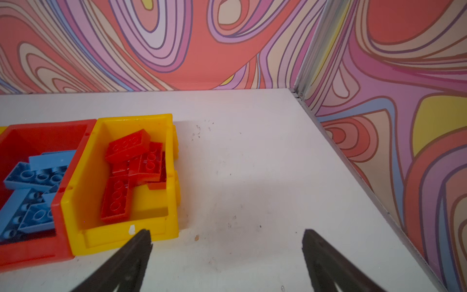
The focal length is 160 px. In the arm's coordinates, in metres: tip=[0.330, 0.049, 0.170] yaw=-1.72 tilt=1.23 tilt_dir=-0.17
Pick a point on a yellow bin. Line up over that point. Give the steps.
Yellow bin: at (93, 237)
Spot straight below the gripper: (216, 280)
Gap right in the picture ≈ -0.148 m
Gap up in the picture ≈ 0.033 m
Picture right, in the arm's axes = (cos(yaw), sin(yaw)) = (cos(-1.72), sin(-1.72)) = (-0.149, -0.989)
Picture up, in the arm's axes = (-sin(yaw), cos(yaw)) = (0.989, -0.149)
Move = gap right × picture right + gap up × picture up = -0.148 × (-0.149, -0.989) + 0.033 × (0.989, -0.149) = (0.055, 0.141) m
Goal = tip + move = (0.330, 0.049) + (0.055, 0.141) = (0.385, 0.190) m
Distance to move = √(0.055² + 0.141²) = 0.151 m
Lined up to begin with (within 0.02 m)? 0.151 ≥ 0.02, so no
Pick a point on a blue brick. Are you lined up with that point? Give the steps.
Blue brick: at (38, 221)
Spot straight below the gripper: (216, 280)
Gap right in the picture ≈ -0.247 m
Gap up in the picture ≈ 0.059 m
Picture right, in the arm's axes = (cos(yaw), sin(yaw)) = (cos(-1.72), sin(-1.72)) = (-0.149, -0.989)
Picture up, in the arm's axes = (-sin(yaw), cos(yaw)) = (0.989, -0.149)
Move = gap right × picture right + gap up × picture up = -0.247 × (-0.149, -0.989) + 0.059 × (0.989, -0.149) = (0.095, 0.235) m
Goal = tip + move = (0.330, 0.049) + (0.095, 0.235) = (0.425, 0.284) m
Distance to move = √(0.095² + 0.235²) = 0.253 m
Lined up (within 0.02 m)? 0.253 ≥ 0.02, so no
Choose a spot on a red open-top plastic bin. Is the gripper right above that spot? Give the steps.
Red open-top plastic bin: at (34, 138)
Spot straight below the gripper: (216, 280)
Gap right in the picture ≈ -0.297 m
Gap up in the picture ≈ 0.164 m
Picture right, in the arm's axes = (cos(yaw), sin(yaw)) = (cos(-1.72), sin(-1.72)) = (-0.149, -0.989)
Picture up, in the arm's axes = (-sin(yaw), cos(yaw)) = (0.989, -0.149)
Move = gap right × picture right + gap up × picture up = -0.297 × (-0.149, -0.989) + 0.164 × (0.989, -0.149) = (0.206, 0.269) m
Goal = tip + move = (0.330, 0.049) + (0.206, 0.269) = (0.536, 0.318) m
Distance to move = √(0.206² + 0.269²) = 0.339 m
Lined up (within 0.02 m)? 0.339 ≥ 0.02, so no
